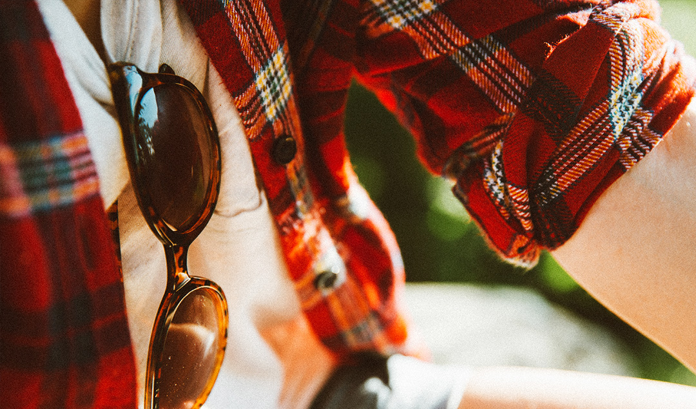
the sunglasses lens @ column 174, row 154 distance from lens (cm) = 19.5
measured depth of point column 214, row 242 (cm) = 23.5
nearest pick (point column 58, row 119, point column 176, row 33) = point column 58, row 119
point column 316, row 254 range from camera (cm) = 26.3
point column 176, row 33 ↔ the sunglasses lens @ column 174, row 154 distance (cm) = 4.1
